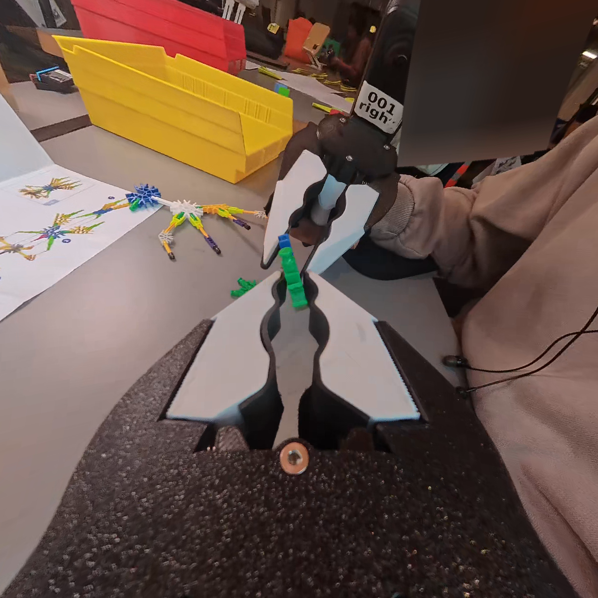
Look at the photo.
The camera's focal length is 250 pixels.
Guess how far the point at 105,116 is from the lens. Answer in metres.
0.399 m or so.
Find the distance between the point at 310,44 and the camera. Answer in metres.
It's 2.416 m away.
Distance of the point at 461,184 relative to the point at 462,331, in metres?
1.371 m
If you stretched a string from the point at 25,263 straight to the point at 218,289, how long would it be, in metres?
Best guess: 0.160 m.
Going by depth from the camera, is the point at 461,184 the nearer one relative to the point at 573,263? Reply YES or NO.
NO
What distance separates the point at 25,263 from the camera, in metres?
It's roughly 0.216 m from the lens.
